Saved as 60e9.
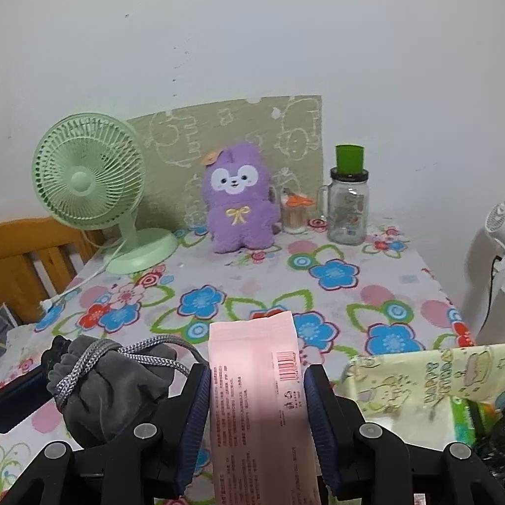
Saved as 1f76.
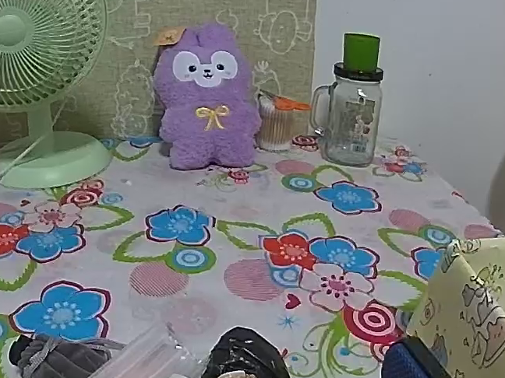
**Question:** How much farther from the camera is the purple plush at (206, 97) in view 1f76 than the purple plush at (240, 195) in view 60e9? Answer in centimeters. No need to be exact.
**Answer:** 9

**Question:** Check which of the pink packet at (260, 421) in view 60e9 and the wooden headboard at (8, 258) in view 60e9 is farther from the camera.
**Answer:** wooden headboard

